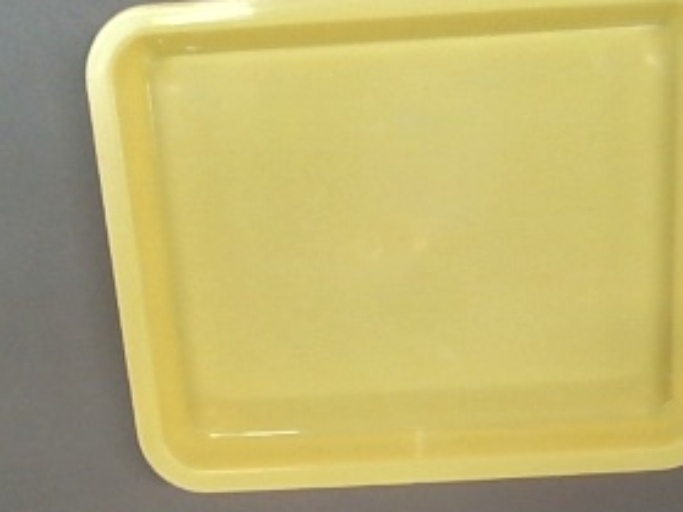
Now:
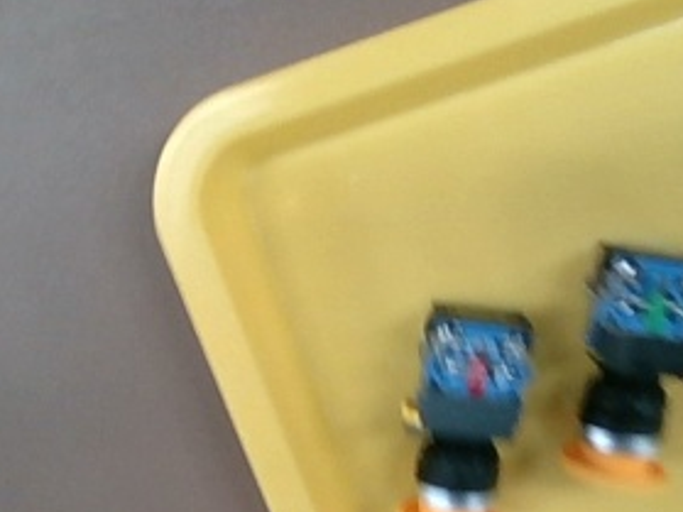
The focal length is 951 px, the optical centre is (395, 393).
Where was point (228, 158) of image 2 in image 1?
[140, 45]
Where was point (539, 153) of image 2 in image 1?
[330, 97]
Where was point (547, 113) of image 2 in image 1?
[339, 74]
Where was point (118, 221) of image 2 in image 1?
[66, 70]
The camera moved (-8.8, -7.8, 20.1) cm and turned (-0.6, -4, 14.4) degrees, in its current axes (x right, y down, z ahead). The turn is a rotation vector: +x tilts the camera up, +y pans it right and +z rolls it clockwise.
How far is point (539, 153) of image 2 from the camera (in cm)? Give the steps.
Match in image 1: (330, 97)
Lens distortion: small
Corrected for the turn = (330, 97) rotated by (0.6, 4, -14.4) degrees = (323, 105)
Parallax in x = 323 - 539 = -216 px
Pixels from centre = 323 - 395 = -72 px
Depth = (focal length * move right - pixels from centre * move ahead) / parallax = (951 * (-8.8) - (-72) * 20.1) / (-216) = (-8368.8 - (-1447.2)) / (-216) = -6921.6 / (-216) = 32.0 cm
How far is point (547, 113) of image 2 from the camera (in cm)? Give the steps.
Match in image 1: (339, 74)
Lens distortion: small
Corrected for the turn = (339, 74) rotated by (0.6, 4, -14.4) degrees = (326, 80)
Parallax in x = 326 - 547 = -221 px
Pixels from centre = 326 - 395 = -69 px
Depth = (focal length * move right - pixels from centre * move ahead) / parallax = (951 * (-8.8) - (-69) * 20.1) / (-221) = (-8368.8 - (-1386.9)) / (-221) = -6981.9 / (-221) = 31.6 cm
